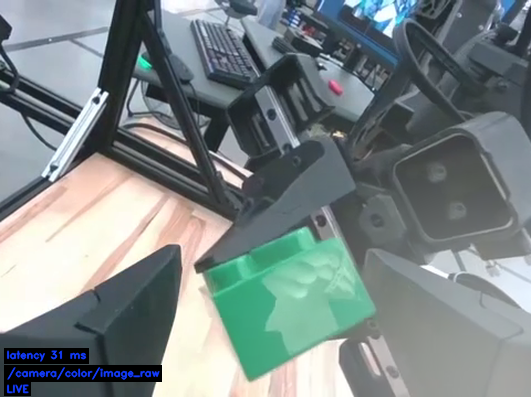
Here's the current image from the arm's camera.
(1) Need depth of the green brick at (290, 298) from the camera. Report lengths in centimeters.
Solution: 7.6 centimetres
